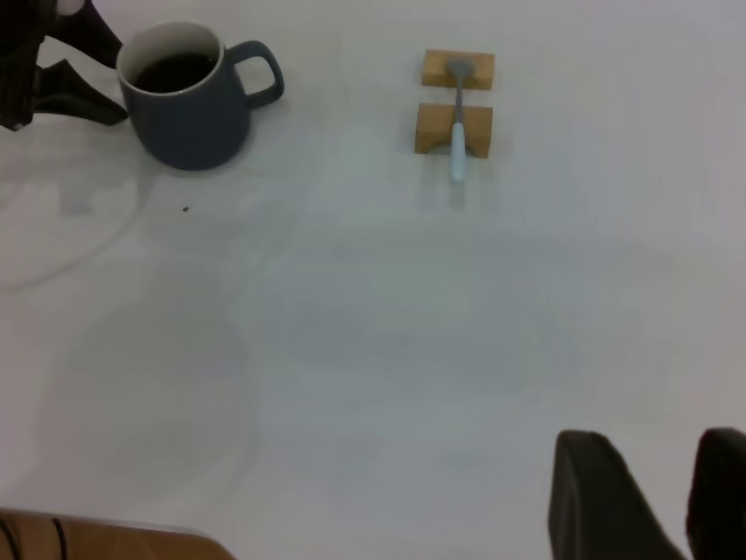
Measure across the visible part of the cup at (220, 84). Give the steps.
Actual size ≈ 13.0 cm
Edges: (130, 114), (278, 65)
Size in pixels = √((278 − 130)² + (114 − 65)²) = 156 px
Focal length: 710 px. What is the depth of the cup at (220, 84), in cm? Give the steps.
Depth = focal length × actual size / size in pixels = 710 × 13.0 / 156 = 59.2 cm
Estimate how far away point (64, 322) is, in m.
0.524
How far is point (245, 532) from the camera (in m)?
0.446
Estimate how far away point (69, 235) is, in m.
0.561
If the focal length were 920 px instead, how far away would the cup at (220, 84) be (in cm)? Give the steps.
Depth = focal length × actual size / size in pixels = 920 × 13.0 / 156 = 76.7 cm
